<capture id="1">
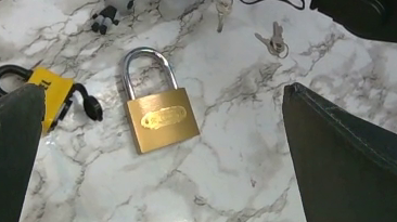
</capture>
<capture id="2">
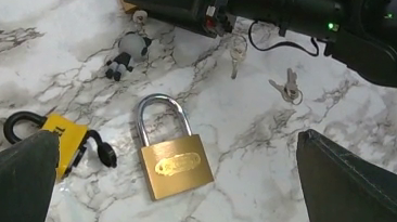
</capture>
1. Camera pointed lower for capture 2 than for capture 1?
No
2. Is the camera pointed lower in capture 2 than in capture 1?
No
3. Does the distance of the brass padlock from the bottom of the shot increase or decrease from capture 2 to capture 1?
Increase
